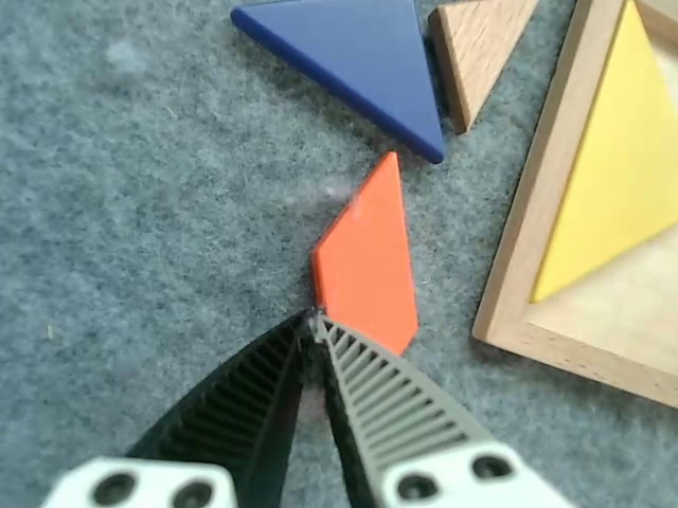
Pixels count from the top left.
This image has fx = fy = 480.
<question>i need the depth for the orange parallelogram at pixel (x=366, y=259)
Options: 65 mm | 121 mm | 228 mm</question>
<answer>121 mm</answer>
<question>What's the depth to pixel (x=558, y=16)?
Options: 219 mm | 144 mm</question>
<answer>144 mm</answer>
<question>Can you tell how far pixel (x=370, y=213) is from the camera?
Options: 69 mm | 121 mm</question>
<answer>121 mm</answer>
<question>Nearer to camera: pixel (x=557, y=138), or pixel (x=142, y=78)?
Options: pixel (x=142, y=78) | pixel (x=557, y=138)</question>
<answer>pixel (x=142, y=78)</answer>
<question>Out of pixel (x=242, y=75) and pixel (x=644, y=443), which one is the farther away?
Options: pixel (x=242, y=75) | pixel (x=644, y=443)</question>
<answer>pixel (x=644, y=443)</answer>
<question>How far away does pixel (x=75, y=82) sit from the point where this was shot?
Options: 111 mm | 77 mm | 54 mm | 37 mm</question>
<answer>111 mm</answer>
